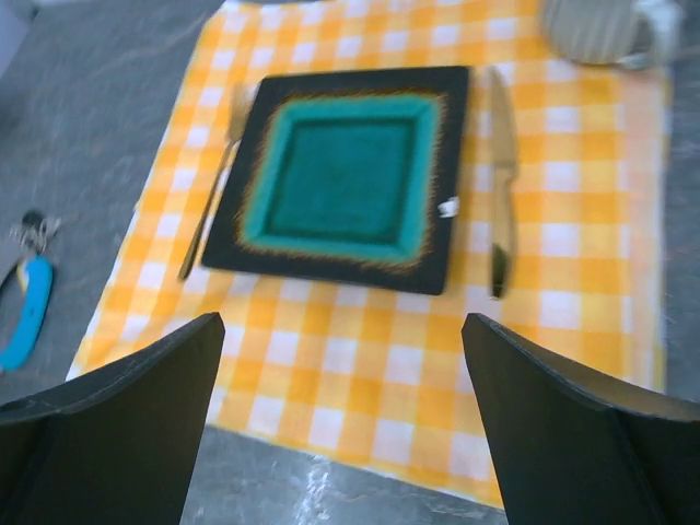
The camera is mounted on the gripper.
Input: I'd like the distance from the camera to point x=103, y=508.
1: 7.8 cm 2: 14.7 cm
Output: 1
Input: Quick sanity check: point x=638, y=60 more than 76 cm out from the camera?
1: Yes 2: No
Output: 2
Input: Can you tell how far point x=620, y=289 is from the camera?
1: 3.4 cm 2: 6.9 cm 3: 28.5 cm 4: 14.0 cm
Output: 3
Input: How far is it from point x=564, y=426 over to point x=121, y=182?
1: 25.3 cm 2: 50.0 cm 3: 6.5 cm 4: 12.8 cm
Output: 2
